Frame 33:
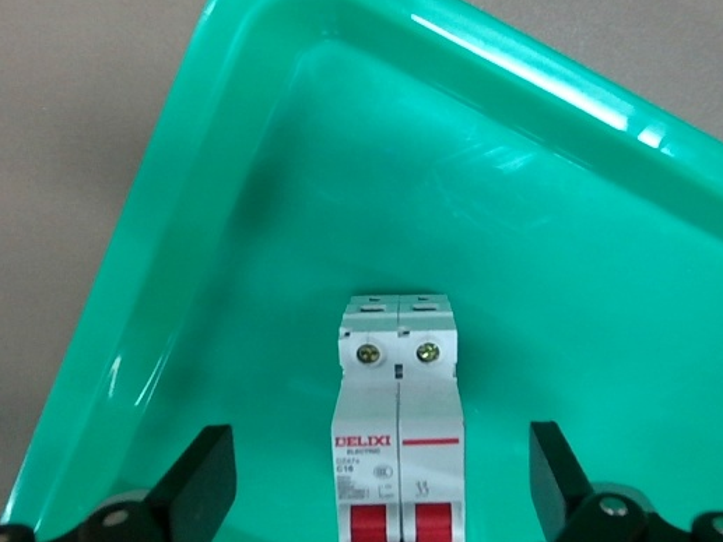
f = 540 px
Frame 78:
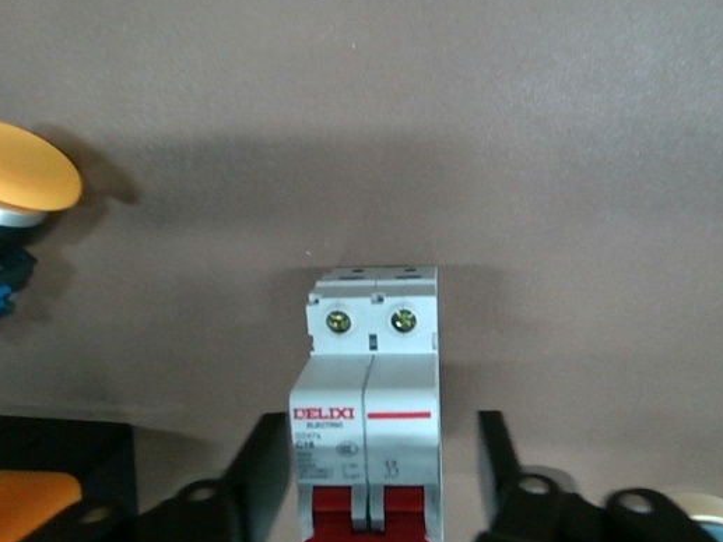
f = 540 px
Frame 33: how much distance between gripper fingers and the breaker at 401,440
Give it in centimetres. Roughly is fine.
2 centimeters.
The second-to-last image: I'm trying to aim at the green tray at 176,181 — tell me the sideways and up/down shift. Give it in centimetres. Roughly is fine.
About 6 centimeters left and 8 centimeters up.
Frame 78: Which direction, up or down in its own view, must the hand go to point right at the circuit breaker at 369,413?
Nudge it up.
